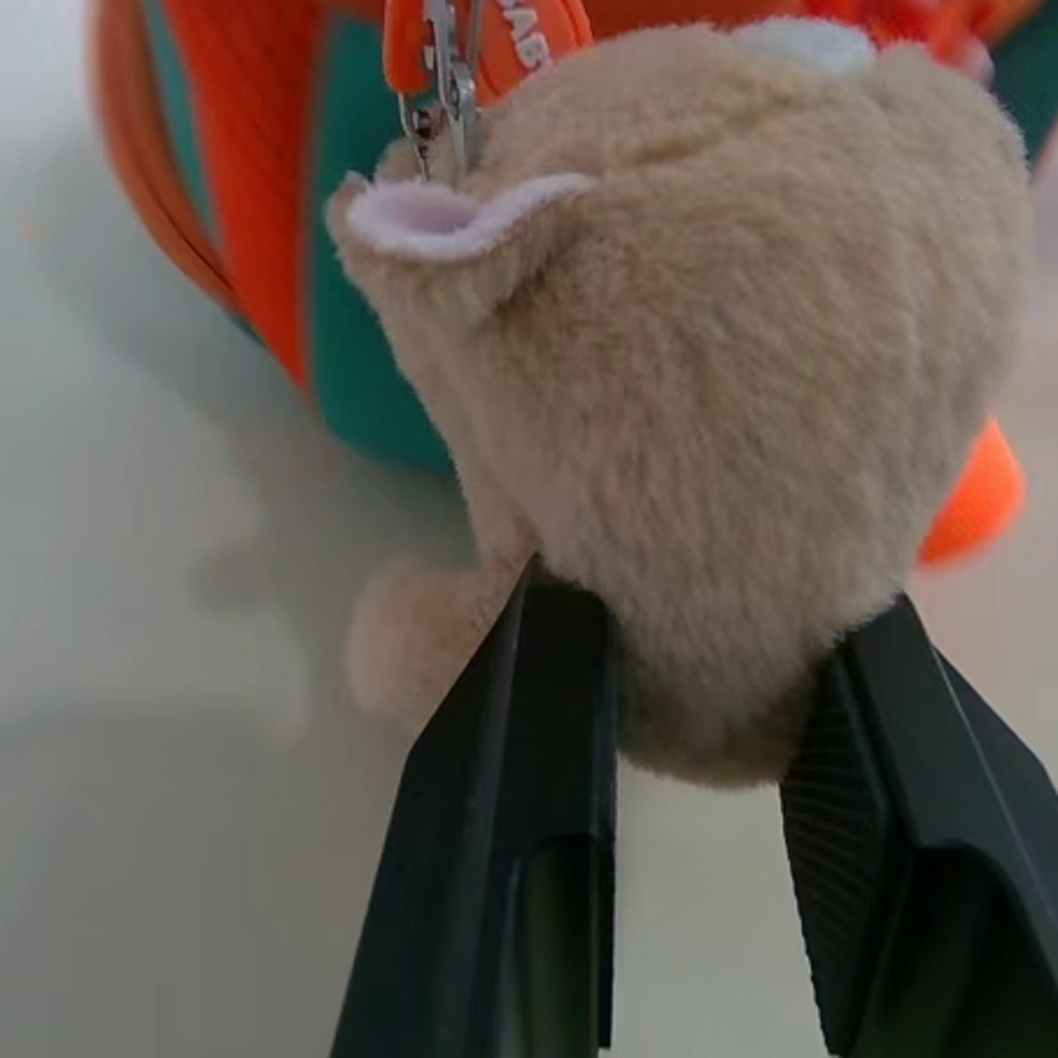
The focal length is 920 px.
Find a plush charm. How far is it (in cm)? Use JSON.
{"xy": [718, 385], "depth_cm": 6.9}
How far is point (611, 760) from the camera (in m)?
0.063
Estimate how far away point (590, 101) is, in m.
0.077
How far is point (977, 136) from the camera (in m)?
0.077
